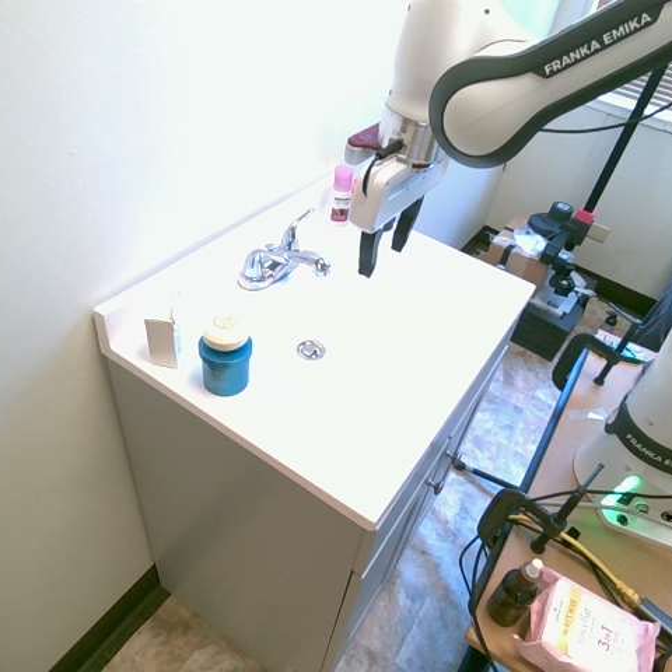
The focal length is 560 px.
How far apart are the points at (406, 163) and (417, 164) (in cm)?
2.2
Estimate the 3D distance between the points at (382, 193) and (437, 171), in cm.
15.4
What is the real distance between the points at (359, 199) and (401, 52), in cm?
15.9
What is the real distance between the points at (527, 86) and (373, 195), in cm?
20.6
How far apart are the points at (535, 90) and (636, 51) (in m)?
0.08
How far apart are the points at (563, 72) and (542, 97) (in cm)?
2.4
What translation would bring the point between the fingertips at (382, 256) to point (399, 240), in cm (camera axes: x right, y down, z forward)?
2.6, -2.7, 1.6
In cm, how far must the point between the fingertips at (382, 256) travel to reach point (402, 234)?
4.5
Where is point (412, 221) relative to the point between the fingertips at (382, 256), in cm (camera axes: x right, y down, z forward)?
4.2, -4.9, -0.5
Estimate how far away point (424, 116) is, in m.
0.61
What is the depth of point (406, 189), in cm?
69.4
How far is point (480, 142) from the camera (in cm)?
51.4
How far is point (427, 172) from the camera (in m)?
0.72
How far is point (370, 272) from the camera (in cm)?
76.4
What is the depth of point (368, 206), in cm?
64.4
